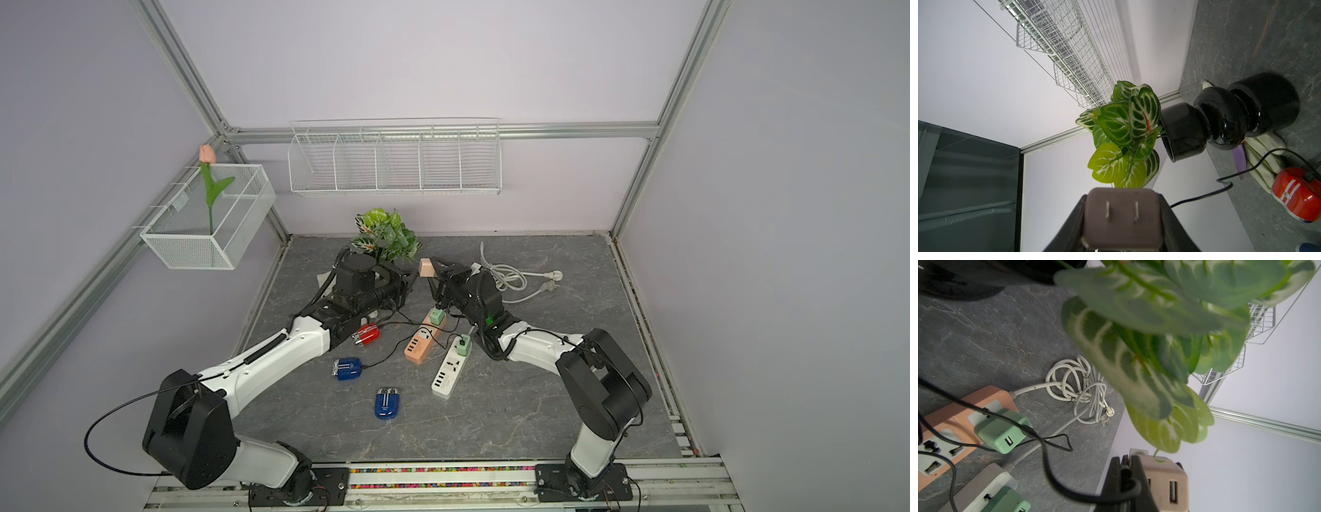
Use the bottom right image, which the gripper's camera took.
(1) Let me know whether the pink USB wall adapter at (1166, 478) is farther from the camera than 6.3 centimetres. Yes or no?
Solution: yes
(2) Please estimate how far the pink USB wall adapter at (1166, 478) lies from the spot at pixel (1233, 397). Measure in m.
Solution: 0.691 metres
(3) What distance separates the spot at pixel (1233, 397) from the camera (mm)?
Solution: 611 millimetres
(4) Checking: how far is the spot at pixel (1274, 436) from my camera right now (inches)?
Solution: 24.9 inches
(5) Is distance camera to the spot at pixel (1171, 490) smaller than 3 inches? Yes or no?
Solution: no
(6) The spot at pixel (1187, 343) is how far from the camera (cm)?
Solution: 7.1 centimetres
